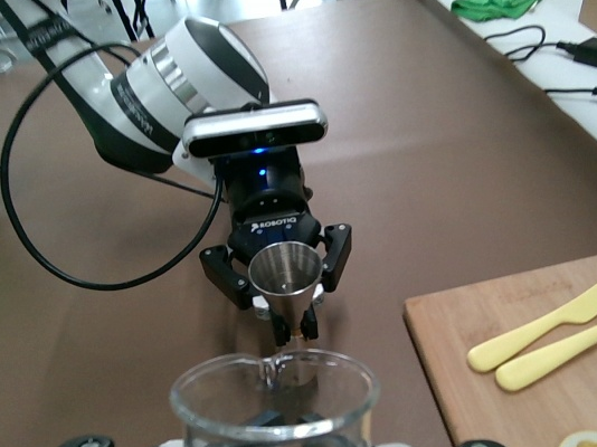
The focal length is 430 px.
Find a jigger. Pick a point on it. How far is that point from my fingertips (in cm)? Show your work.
Where the fingertips would meet: at (296, 420), depth ~ 16.4 cm
Jigger: at (285, 269), depth ~ 29.6 cm
Ahead = object depth - fingertip depth = 29.6 - 16.4 = 13.2 cm
Right of the fingertips ~ -1.6 cm
Down from the fingertips ~ -5.5 cm
Straight-line distance = sqrt(ahead**2 + right**2 + down**2) = sqrt(13.2**2 + (-1.6)**2 + (-5.5)**2) = 14.4 cm
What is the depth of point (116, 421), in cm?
37.9
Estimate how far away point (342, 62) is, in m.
0.86
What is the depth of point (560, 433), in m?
0.30
